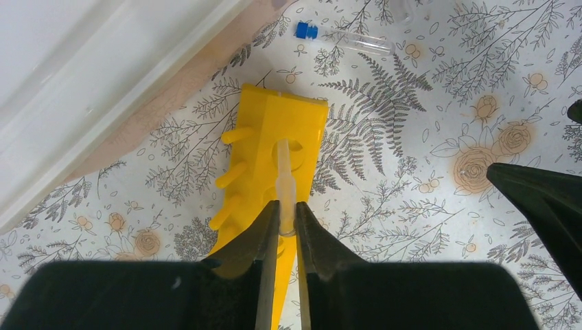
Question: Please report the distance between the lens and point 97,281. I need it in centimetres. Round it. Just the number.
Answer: 3

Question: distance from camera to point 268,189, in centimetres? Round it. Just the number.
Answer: 19

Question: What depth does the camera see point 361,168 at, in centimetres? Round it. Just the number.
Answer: 28

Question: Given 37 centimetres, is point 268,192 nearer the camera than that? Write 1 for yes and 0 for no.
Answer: 1

